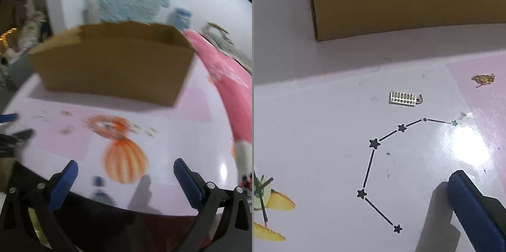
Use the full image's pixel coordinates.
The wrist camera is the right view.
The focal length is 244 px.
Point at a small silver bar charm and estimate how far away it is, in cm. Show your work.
Pixel: (404, 98)
Edges: (389, 97), (422, 101)
Size in the image = √((422 - 389)² + (101 - 97)²) = 33 px
Physical size ≈ 2.0 cm
Depth = focal length × physical size / size in the image = 244 × 2.0 / 33 = 14.8 cm
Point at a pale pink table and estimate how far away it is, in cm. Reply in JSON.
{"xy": [284, 109], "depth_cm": 13.5}
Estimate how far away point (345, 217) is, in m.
0.11
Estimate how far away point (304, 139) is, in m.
0.13
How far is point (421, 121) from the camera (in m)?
0.13
